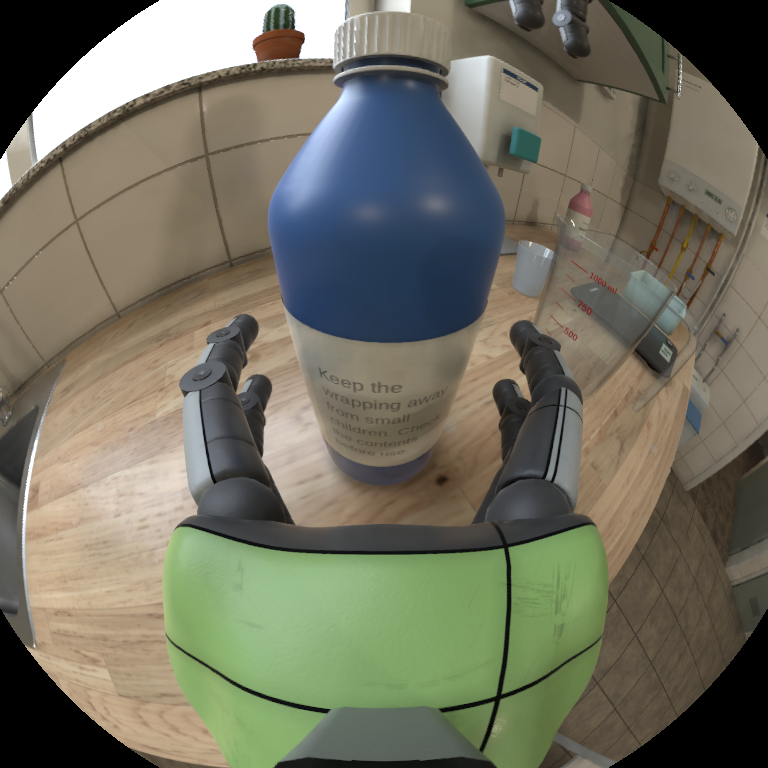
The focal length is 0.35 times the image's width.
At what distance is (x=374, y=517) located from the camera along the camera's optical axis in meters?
0.16

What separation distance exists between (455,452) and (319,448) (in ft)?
0.33

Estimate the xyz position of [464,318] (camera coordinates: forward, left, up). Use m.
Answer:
(0.076, -0.024, 0.019)

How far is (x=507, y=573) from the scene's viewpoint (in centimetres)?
2.6

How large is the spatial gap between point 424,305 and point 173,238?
18.93 inches

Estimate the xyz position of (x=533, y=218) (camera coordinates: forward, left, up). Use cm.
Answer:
(65.3, -48.0, 53.2)

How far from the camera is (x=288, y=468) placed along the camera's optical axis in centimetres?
17.7

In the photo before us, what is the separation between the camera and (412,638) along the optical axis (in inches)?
0.77

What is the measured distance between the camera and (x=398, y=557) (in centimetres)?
2.9

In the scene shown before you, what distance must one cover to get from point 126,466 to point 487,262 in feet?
0.99

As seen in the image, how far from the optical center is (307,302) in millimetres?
70

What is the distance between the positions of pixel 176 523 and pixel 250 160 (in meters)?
0.48

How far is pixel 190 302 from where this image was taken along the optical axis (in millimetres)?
326

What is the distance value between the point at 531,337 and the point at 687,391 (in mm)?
457

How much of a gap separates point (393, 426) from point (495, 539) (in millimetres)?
76

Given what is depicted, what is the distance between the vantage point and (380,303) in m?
0.06

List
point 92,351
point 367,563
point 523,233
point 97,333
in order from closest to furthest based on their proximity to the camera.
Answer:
point 367,563
point 92,351
point 97,333
point 523,233

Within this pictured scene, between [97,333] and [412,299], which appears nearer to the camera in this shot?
[412,299]

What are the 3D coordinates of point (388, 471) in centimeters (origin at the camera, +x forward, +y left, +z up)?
(14.6, -0.3, -4.9)

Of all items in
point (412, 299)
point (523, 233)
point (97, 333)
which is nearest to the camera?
point (412, 299)

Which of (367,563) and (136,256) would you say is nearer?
(367,563)

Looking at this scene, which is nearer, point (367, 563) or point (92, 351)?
point (367, 563)

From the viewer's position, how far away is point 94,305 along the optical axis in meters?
0.27
